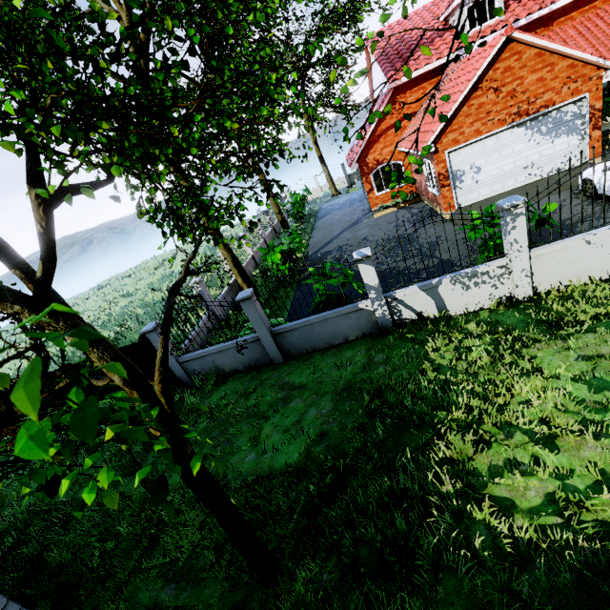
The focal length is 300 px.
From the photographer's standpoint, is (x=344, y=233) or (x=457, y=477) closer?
(x=457, y=477)

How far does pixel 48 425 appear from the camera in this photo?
107 centimetres

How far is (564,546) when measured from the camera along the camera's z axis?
3.28 metres

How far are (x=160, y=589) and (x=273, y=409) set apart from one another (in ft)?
11.6

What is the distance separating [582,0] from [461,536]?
23.1 metres

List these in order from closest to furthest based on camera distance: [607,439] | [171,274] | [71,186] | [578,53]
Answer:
1. [71,186]
2. [607,439]
3. [578,53]
4. [171,274]

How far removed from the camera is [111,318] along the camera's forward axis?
2272 centimetres

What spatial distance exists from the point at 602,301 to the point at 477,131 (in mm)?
9309

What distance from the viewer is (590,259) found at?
6.92 meters

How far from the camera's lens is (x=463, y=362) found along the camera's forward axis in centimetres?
624

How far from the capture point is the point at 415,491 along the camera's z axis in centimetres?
434

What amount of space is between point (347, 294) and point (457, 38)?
348 inches

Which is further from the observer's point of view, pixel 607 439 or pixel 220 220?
pixel 607 439

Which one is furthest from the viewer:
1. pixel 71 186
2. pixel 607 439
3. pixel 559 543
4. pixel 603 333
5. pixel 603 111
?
pixel 603 111

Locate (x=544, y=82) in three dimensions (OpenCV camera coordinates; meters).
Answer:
(8.92, -8.28, 11.35)

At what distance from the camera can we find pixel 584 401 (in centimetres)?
467

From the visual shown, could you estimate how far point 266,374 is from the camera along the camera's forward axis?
29.0ft

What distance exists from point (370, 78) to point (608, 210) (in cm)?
2002

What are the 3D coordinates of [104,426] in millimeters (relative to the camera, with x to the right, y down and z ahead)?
(-6285, 3807, 9555)

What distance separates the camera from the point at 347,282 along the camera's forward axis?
308 inches

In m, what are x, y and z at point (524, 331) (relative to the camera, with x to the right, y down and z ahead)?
(4.56, 0.54, 6.34)

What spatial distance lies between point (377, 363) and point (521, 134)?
11945 millimetres

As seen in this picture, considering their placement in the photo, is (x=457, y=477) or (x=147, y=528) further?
(x=147, y=528)
